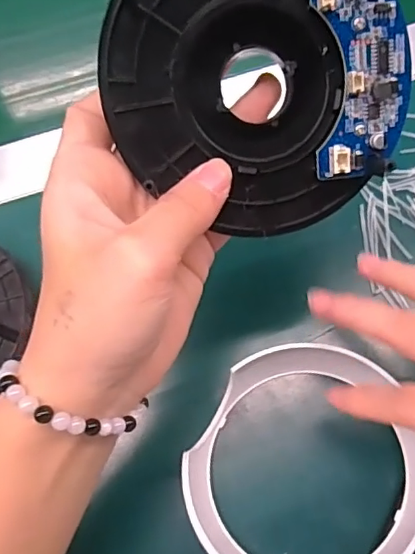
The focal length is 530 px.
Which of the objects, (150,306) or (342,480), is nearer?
(150,306)

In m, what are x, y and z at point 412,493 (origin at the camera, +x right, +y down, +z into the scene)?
(0.102, 0.107, 0.244)

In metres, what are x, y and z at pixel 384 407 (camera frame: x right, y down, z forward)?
(0.072, 0.053, 0.203)

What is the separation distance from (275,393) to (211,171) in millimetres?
146

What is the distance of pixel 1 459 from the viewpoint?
18.0 centimetres

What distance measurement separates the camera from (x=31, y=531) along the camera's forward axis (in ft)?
0.611

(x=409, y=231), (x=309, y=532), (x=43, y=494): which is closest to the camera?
(x=43, y=494)

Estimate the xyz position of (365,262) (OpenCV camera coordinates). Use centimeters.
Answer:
(7.2, -0.6, 23.2)

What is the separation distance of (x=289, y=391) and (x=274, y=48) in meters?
0.176

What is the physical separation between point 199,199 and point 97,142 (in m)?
0.044

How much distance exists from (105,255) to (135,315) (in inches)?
0.79

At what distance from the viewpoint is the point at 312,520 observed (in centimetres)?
26.0

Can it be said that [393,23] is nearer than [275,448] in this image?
Yes

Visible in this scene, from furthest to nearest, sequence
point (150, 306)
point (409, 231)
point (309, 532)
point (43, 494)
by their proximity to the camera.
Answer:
point (409, 231)
point (309, 532)
point (43, 494)
point (150, 306)

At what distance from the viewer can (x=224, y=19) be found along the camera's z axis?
179mm

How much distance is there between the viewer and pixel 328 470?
266 mm

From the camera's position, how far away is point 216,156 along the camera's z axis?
190mm

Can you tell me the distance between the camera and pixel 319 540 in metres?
0.256

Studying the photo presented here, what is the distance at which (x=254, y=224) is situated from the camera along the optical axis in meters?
0.197

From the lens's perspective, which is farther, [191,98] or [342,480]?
[342,480]

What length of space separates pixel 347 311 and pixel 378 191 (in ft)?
0.412

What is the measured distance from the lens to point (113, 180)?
0.188m

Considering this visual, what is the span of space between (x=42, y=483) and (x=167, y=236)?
0.094 m
